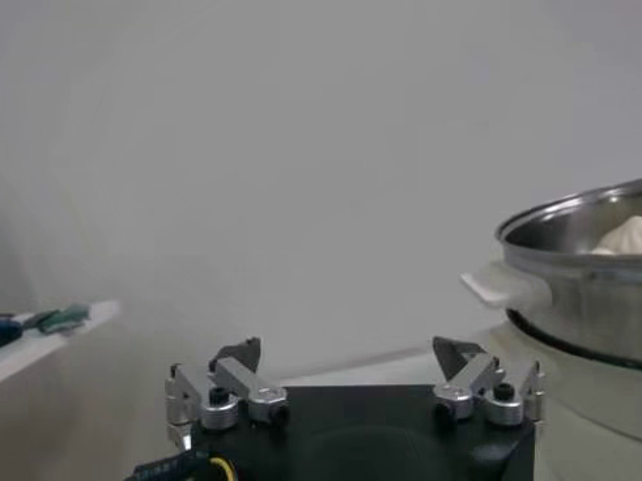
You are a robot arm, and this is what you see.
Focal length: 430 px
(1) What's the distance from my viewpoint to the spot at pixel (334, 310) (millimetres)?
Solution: ~684 mm
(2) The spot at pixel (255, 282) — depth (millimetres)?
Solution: ~689 mm
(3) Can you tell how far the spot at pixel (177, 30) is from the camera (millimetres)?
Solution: ~634 mm
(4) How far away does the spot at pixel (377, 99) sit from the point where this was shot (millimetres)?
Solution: ~624 mm
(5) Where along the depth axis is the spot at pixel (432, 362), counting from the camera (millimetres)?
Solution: ~632 mm
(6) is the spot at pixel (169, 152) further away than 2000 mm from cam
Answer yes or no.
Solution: no
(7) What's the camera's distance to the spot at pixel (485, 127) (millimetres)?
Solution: ~617 mm
